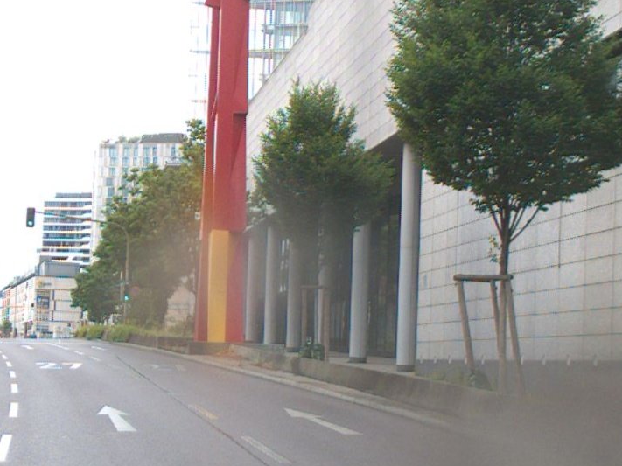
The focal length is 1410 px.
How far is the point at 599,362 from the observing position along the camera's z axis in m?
29.3

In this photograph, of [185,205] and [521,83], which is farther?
[185,205]

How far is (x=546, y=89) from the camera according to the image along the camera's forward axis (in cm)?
2368

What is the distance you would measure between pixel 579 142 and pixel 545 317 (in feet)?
37.3

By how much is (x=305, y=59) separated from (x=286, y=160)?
94.0 feet

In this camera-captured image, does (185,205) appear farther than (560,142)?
Yes

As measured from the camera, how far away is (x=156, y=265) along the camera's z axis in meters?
78.0

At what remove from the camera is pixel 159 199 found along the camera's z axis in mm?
64498

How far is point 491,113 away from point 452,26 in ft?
4.97

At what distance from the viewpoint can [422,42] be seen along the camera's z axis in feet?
73.3

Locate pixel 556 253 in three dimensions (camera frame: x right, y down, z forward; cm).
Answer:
(538, 45, 3212)

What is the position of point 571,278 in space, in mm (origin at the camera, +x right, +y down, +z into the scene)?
(5514, 951, 31096)

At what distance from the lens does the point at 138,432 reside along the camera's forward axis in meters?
18.0

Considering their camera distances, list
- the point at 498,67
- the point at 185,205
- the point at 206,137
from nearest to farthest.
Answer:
the point at 498,67, the point at 206,137, the point at 185,205

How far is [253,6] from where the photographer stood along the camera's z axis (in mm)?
51841

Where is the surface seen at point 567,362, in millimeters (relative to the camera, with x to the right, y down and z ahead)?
(5438, 2657, 31031)

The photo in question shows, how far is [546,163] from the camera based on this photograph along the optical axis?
2152 cm

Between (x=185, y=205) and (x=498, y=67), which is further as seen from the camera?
(x=185, y=205)

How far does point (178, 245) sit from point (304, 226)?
98.6 ft

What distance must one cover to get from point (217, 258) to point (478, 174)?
2854 centimetres

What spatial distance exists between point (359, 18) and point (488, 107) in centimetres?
3345

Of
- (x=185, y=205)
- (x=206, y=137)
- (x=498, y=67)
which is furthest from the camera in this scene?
(x=185, y=205)

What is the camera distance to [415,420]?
2117cm
